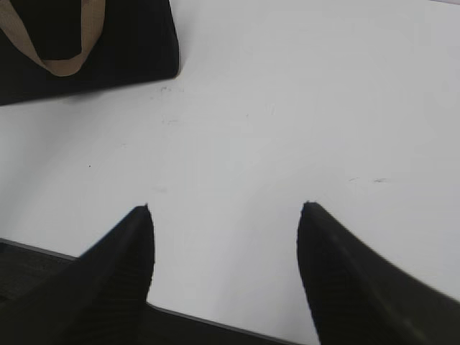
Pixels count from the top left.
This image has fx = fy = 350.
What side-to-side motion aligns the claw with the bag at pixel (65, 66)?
About 18.5 cm left.

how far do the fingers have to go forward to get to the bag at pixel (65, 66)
33.0 cm ahead.

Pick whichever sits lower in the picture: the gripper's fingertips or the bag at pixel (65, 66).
In the picture, the gripper's fingertips appear lower than the bag at pixel (65, 66).

